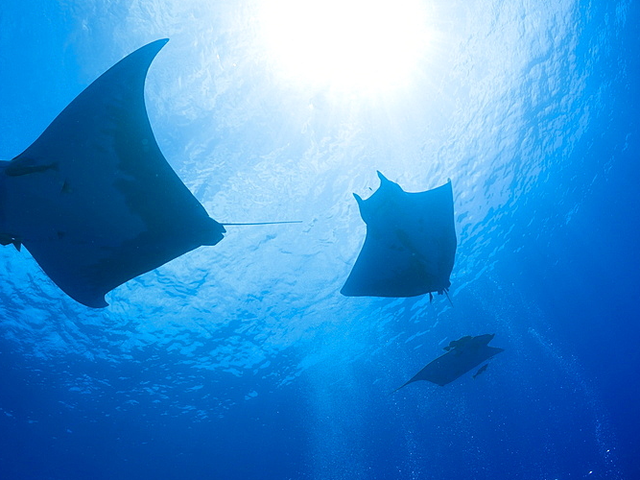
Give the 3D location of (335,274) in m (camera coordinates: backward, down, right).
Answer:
(-15.48, 1.26, 0.46)

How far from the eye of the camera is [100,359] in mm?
16471

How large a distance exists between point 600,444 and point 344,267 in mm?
42769

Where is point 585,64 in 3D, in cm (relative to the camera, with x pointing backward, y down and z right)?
(-1424, -554, 826)

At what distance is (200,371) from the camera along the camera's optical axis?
62.7ft

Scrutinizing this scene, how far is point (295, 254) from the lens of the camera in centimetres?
1393

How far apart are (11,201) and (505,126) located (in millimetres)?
13818

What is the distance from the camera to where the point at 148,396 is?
65.2ft

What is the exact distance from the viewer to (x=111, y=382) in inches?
713

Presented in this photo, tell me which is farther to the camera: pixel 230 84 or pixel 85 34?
pixel 230 84

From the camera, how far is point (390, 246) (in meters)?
5.84

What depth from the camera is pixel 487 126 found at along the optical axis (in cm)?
1341

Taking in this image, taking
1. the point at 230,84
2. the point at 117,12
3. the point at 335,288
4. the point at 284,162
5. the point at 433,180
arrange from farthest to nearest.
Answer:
the point at 335,288 > the point at 433,180 > the point at 284,162 > the point at 230,84 > the point at 117,12

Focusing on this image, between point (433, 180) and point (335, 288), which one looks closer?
point (433, 180)

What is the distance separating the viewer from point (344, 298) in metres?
16.9

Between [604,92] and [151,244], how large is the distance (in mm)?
17302

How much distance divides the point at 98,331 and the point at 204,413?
10235mm

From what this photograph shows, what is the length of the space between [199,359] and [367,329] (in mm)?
7825

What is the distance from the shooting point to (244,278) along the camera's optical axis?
46.1 feet

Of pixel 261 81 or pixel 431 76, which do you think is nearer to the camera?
pixel 261 81

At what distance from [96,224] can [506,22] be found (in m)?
11.8

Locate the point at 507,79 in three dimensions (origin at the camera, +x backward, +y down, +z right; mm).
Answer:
(-12645, -4620, 5263)

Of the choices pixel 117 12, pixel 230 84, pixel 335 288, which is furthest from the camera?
pixel 335 288
